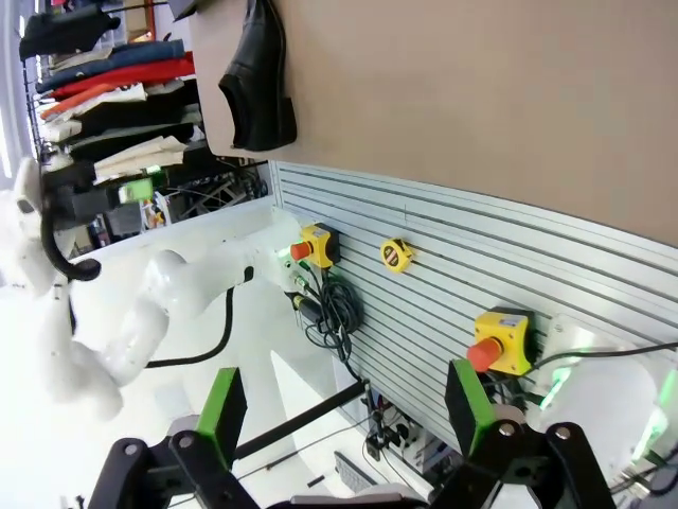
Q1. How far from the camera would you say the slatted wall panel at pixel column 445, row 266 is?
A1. 626 millimeters

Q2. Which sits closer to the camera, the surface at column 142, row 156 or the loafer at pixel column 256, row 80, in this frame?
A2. the loafer at pixel column 256, row 80

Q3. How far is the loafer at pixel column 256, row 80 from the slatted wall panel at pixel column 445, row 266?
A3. 421 millimeters

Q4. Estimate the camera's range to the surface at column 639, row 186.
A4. 222 millimeters

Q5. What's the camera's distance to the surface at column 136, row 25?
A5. 4781 millimeters

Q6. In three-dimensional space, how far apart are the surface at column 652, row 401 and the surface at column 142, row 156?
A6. 1920 millimeters

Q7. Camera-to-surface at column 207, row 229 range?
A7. 1951 millimeters

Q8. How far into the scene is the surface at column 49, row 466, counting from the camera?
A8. 1257 millimeters

